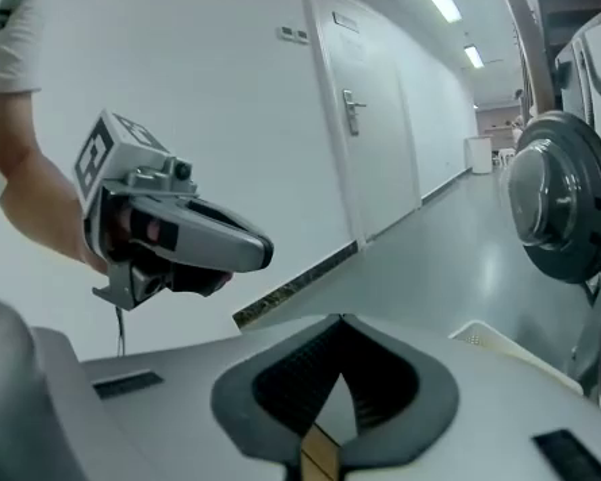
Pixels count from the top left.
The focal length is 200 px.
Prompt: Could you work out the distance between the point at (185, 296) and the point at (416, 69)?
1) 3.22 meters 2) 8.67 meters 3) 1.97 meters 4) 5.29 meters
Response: 1

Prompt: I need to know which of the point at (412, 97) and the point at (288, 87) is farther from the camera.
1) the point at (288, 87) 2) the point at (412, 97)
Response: 2

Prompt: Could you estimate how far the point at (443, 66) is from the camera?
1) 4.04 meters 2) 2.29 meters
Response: 2

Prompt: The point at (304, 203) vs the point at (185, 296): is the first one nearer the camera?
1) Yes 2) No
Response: 2

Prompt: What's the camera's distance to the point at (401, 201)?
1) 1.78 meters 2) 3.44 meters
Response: 1

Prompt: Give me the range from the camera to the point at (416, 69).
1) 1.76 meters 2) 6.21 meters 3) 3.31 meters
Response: 1

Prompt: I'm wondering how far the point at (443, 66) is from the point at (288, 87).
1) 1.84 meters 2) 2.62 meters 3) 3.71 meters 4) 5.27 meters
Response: 3

